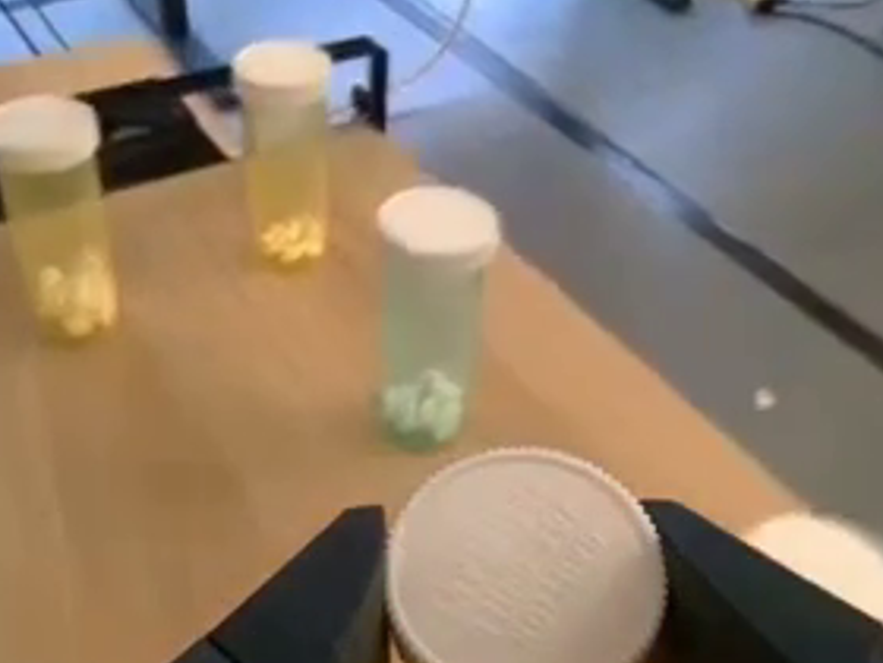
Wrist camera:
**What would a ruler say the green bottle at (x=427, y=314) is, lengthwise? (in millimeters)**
Roughly 65 mm

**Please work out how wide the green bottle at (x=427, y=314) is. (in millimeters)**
Roughly 23 mm

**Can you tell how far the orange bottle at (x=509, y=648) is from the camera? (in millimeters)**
Roughly 89 mm

